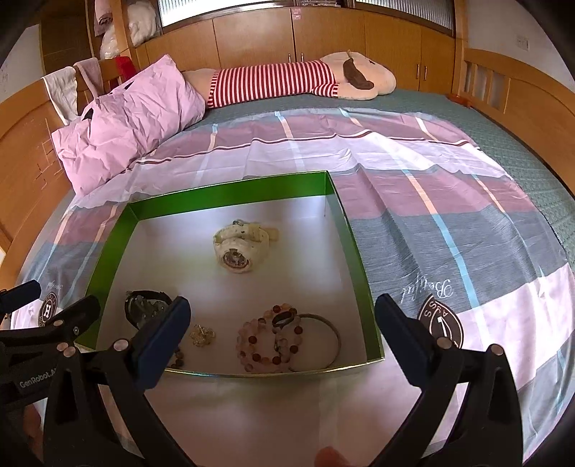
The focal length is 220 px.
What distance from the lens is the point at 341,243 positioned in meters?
0.22

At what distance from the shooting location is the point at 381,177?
0.35m

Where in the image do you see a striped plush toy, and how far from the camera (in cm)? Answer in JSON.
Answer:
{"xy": [288, 83], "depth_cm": 76.1}

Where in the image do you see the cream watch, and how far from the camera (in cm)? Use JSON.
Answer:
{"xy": [239, 246], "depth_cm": 22.7}

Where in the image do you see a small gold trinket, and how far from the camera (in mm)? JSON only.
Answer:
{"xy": [203, 334], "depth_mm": 198}

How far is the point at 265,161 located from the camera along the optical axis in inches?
16.48

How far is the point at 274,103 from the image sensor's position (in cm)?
74.2

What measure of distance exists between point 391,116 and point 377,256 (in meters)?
0.51

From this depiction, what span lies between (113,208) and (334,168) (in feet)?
1.54

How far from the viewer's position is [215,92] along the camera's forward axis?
0.74 meters

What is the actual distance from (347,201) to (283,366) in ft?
0.79

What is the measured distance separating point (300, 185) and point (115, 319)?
0.28 m

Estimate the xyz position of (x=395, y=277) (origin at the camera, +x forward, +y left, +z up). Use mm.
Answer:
(224, -126, -49)

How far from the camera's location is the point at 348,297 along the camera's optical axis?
0.22 m

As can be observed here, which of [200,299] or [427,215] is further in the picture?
[427,215]

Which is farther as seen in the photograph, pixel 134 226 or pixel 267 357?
pixel 134 226

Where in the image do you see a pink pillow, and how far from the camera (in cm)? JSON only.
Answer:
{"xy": [126, 119], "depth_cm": 46.8}

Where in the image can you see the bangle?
(332,332)

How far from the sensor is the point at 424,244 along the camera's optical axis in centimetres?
24.9

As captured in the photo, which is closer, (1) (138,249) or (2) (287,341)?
(2) (287,341)

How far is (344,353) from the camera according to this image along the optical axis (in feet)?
0.59

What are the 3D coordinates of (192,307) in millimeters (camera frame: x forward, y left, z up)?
(226, 103, -83)

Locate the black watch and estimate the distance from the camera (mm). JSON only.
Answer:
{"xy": [146, 307], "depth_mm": 213}
